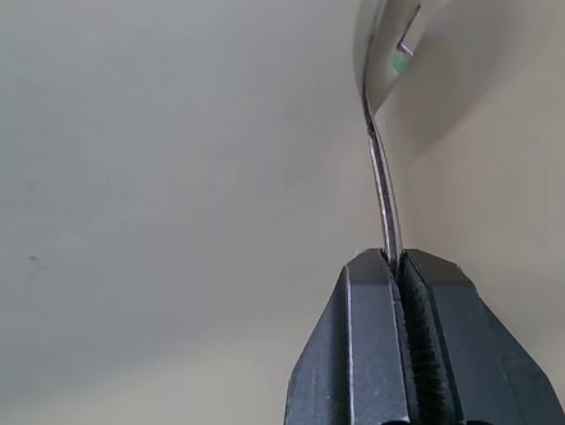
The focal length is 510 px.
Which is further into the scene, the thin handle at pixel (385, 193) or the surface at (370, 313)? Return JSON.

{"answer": "thin handle at pixel (385, 193)"}

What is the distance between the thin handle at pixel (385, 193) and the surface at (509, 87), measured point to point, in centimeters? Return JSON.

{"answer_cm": 3.9}

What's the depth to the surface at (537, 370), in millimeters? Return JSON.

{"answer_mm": 62}

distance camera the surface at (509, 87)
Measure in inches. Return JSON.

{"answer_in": 4.5}

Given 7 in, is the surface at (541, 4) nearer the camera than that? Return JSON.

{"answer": true}

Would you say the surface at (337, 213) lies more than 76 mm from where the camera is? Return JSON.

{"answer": true}

